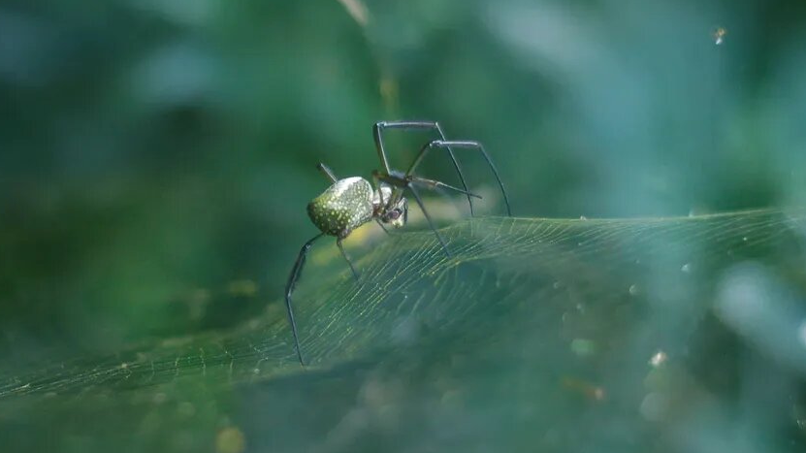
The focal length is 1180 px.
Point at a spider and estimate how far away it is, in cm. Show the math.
Location: (379, 200)
Opposite edges: (286, 281), (472, 140)
Size in pixels = √((472 - 286)² + (281 - 140)²) = 233 px
Physical size ≈ 3.3 cm
Distance = focal length · physical size / size in pixels = 1180 · 3.3 / 233 = 16.7 cm
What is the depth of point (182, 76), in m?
0.191
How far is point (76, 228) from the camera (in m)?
0.195
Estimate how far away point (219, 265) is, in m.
0.189
